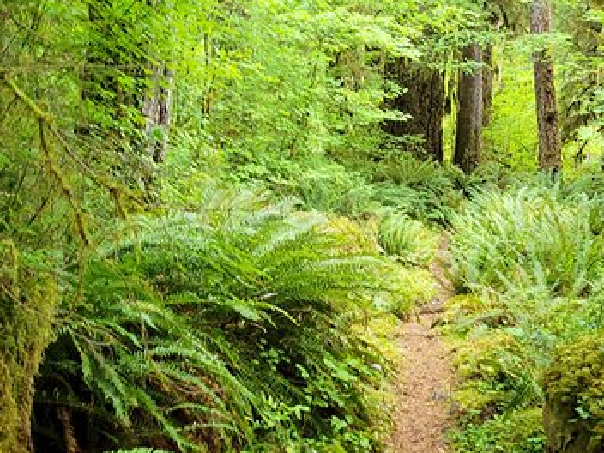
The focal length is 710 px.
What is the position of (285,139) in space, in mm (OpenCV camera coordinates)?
(-231, -1412, 11830)

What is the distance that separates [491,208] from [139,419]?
8.20 meters

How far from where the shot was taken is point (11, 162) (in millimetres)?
3174

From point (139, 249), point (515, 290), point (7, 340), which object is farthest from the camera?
point (515, 290)

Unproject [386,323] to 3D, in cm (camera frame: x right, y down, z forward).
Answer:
(99, 111, 807)

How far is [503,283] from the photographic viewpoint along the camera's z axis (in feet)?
27.8

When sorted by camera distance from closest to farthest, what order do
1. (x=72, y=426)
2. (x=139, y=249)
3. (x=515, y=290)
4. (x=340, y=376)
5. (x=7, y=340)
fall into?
(x=7, y=340)
(x=72, y=426)
(x=139, y=249)
(x=340, y=376)
(x=515, y=290)

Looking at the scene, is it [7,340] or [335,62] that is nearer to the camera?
[7,340]

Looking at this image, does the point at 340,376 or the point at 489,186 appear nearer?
the point at 340,376

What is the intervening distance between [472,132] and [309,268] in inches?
477

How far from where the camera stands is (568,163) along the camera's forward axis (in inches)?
599

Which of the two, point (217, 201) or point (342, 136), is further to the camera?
point (342, 136)

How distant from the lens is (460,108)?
55.0ft

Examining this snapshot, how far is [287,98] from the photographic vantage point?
1123 centimetres

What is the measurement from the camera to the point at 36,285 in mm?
2776

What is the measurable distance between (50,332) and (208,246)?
1991 millimetres

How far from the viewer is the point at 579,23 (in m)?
16.1

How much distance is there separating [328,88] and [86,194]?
9.05 m

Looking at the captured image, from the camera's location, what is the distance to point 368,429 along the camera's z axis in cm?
549

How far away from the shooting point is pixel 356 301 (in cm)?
581

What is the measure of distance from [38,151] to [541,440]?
12.5 feet

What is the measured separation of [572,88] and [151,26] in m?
14.8

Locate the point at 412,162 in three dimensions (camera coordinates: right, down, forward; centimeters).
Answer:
(241, -138, 1521)
